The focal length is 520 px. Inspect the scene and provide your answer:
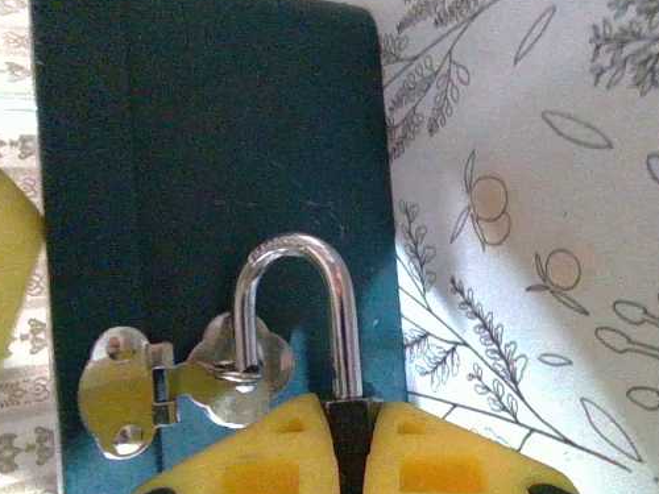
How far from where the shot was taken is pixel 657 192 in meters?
0.070

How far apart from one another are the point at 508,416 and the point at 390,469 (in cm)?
4.0

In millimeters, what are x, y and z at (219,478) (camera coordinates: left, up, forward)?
(14, -30, 67)

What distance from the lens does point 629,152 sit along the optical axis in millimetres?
73

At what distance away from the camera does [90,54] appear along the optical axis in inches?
3.70

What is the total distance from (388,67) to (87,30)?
6.6 cm

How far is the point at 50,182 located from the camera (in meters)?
0.090

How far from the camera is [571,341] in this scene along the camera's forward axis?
8.5cm

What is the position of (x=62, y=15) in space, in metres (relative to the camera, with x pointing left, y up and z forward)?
(0.049, 0.042, 0.093)

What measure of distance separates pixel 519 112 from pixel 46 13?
8.7 centimetres

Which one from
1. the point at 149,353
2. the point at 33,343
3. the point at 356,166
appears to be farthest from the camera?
the point at 33,343

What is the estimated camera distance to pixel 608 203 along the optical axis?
77 mm

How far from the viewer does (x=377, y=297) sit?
4.86 inches

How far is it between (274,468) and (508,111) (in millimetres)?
71

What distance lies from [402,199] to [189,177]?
0.163 feet

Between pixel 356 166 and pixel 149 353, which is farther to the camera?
pixel 356 166

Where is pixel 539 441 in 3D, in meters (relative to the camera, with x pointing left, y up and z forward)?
(-0.038, -0.035, 0.092)

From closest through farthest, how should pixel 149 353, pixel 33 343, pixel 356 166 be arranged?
pixel 149 353 → pixel 356 166 → pixel 33 343

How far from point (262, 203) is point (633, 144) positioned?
2.65 inches

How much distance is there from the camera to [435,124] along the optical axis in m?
0.110

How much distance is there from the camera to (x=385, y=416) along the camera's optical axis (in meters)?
0.083

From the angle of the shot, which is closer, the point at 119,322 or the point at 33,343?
the point at 119,322
